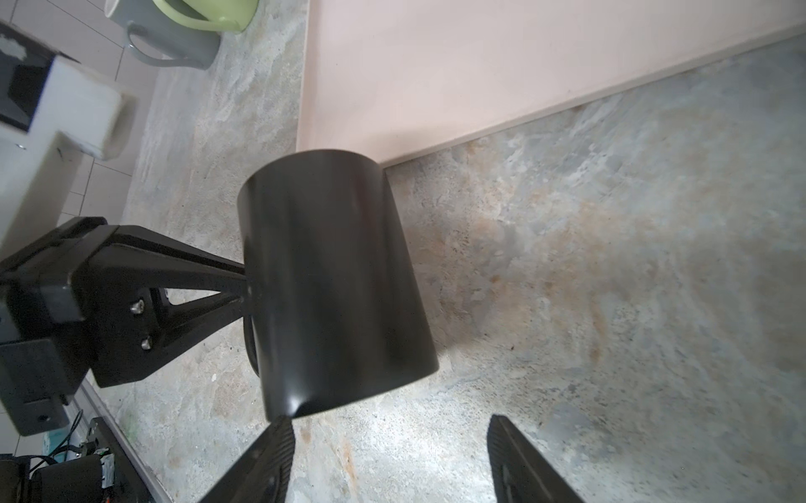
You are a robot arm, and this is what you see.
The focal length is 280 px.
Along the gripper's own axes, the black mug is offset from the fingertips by 1.0 inches left, 0.8 inches up and 1.5 inches forward.
